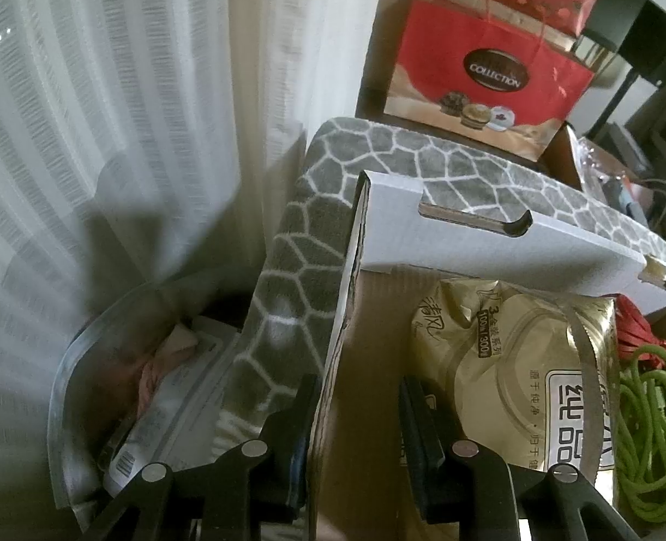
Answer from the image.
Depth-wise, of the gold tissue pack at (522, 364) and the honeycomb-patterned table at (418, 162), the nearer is the gold tissue pack.
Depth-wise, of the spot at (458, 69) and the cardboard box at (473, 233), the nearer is the cardboard box at (473, 233).
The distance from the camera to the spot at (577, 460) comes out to 3 inches.
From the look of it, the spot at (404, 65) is 19 inches from the camera.
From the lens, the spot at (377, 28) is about 18 inches away.
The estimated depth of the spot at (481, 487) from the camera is 2 inches.
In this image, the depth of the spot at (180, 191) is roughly 12 inches.
